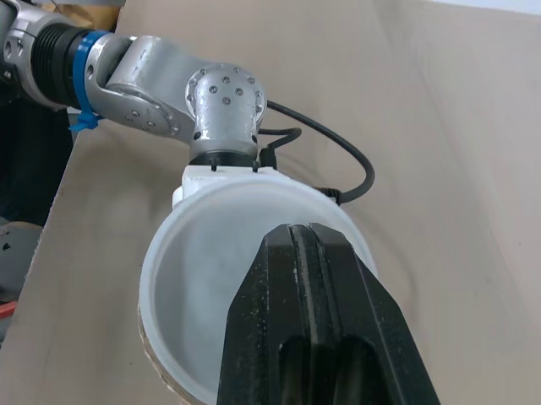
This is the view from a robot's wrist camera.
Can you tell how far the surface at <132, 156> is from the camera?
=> Approximately 29.7 cm
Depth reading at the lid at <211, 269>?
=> Approximately 9.8 cm
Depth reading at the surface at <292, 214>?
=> Approximately 10.7 cm
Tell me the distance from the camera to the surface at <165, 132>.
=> Approximately 23.4 cm
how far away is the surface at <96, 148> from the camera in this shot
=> Approximately 29.5 cm
